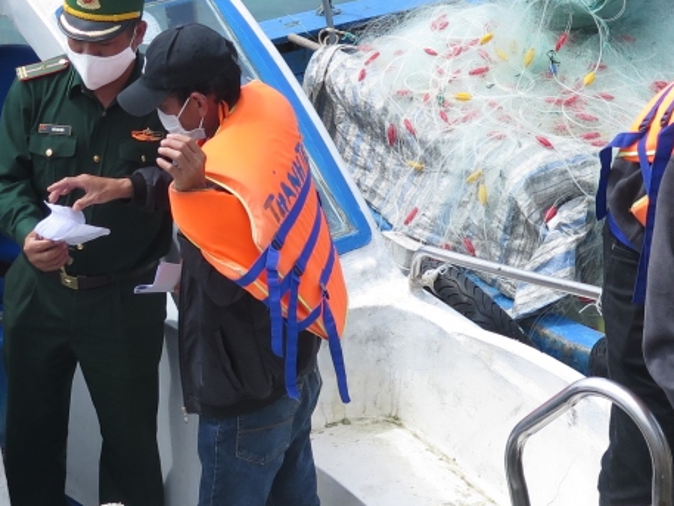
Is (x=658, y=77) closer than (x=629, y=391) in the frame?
No

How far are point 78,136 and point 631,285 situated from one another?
5.67ft

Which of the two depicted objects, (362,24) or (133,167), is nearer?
(133,167)

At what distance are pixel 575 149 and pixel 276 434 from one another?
282 centimetres

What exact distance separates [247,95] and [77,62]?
543 millimetres

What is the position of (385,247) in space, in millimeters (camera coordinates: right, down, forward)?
(156, -19, 4612)

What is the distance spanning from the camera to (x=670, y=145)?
258 centimetres

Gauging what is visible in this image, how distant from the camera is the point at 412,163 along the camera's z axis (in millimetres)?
6566

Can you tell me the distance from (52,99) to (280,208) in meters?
0.87

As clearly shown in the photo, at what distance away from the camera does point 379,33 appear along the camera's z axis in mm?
7915

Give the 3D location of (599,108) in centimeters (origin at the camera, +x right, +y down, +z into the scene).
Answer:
(116, -64, 635)

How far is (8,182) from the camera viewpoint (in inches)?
156

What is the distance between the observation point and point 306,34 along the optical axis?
26.2 feet

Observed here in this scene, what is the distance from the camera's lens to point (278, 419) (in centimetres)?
357

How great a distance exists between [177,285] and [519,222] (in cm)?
253

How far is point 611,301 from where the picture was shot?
2.82 meters

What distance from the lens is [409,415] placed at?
455 cm

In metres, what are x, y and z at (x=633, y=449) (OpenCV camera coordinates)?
(0.59, 0.39, 2.89)

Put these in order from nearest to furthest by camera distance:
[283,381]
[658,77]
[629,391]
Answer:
1. [629,391]
2. [283,381]
3. [658,77]

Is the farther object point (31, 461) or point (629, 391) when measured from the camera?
point (31, 461)

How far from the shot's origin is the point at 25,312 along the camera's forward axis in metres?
3.98

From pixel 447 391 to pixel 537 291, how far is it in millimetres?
1450

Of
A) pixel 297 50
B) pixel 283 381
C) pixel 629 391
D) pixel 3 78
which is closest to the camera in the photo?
pixel 629 391
